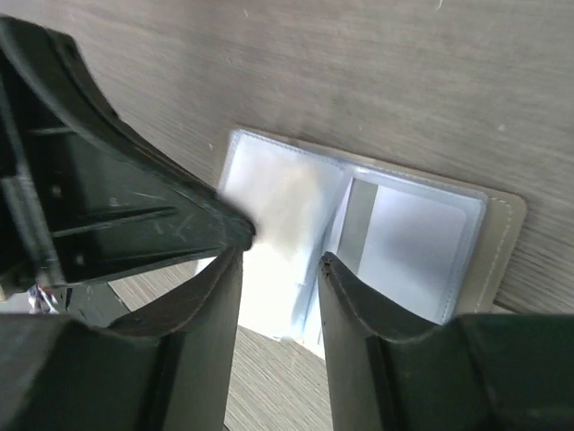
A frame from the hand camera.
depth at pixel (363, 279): 0.165 meters
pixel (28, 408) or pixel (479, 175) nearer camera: pixel (28, 408)
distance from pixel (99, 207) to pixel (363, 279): 0.118 meters
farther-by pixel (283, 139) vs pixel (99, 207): 0.038 meters
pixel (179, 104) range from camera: 0.241 meters
